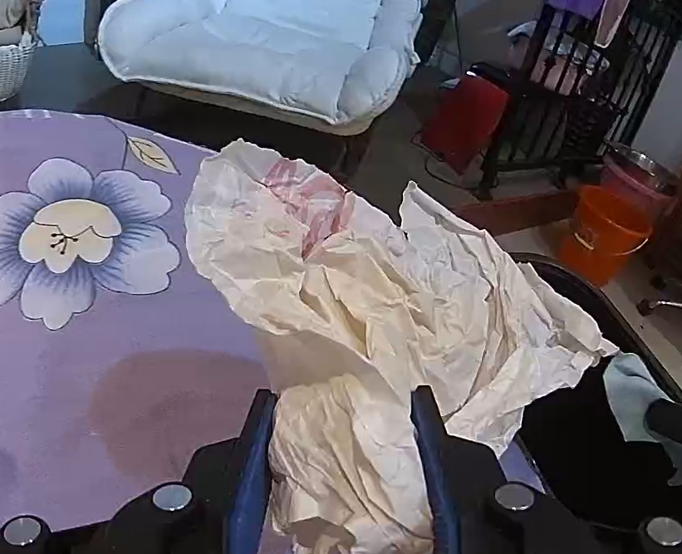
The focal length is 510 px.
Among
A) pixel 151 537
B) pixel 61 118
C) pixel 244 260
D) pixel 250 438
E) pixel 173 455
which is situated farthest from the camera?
pixel 61 118

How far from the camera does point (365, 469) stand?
106mm

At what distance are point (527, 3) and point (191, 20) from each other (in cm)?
183.8

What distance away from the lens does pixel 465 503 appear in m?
0.080

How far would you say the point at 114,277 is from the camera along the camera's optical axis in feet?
0.860

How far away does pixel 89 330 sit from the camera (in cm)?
23.5

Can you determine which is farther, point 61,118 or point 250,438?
point 61,118

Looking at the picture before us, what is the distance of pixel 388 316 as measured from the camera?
0.415 feet

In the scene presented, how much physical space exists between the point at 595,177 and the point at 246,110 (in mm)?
1513

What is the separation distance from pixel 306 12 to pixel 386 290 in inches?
66.22

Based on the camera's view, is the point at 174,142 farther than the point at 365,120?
No

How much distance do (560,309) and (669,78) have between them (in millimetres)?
2298

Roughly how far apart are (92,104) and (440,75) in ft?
6.157

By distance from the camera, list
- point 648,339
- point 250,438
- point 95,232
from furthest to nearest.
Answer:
point 648,339 → point 95,232 → point 250,438

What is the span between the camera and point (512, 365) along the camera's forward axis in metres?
0.133

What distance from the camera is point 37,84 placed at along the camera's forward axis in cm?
156.6

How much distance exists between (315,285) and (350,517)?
0.194ft

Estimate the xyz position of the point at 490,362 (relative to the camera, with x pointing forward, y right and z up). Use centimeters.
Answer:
(13.1, 4.0, -2.3)

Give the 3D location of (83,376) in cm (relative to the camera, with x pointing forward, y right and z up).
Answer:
(21.5, -12.1, -4.7)

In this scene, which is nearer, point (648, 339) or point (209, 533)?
point (209, 533)

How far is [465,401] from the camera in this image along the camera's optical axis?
0.121 metres

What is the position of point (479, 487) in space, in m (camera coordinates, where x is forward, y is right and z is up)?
(0.084, 0.025, -0.038)

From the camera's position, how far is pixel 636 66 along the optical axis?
1.826 m
